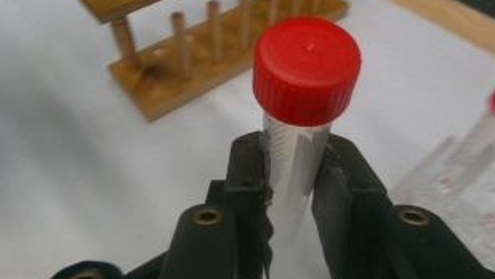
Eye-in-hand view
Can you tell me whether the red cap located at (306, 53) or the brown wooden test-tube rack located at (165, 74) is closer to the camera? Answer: the red cap
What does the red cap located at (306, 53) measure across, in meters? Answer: 0.017 m
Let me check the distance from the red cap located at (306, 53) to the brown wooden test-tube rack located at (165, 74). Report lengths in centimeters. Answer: 25.2 cm
